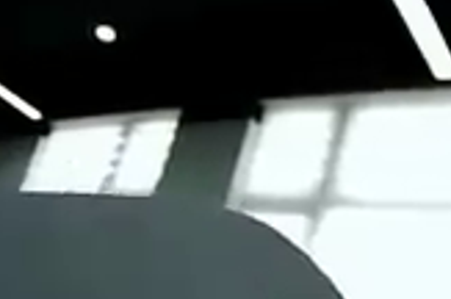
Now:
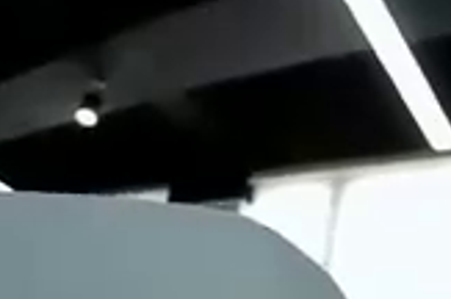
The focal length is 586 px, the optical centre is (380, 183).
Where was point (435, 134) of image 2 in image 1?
[438, 63]
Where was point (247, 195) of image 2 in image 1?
[257, 115]
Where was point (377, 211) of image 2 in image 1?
[380, 147]
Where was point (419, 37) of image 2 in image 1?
out of view
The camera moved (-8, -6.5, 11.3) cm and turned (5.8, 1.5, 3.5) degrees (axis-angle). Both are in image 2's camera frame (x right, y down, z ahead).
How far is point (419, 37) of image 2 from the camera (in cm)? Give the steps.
Same point in image 1: out of view, so can't triangulate
Depth ≈ 253.3 cm
